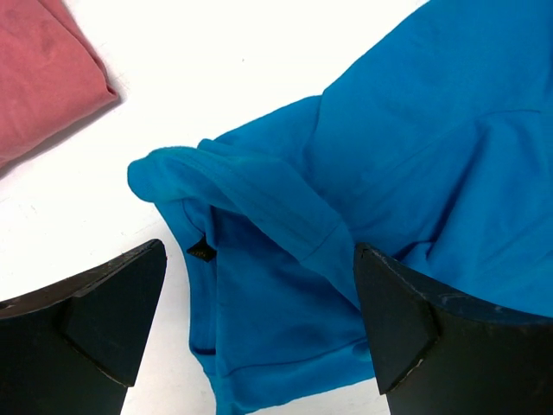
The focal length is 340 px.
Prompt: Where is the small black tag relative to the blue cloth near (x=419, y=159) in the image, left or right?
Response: left

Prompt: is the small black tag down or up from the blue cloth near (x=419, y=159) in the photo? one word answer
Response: down

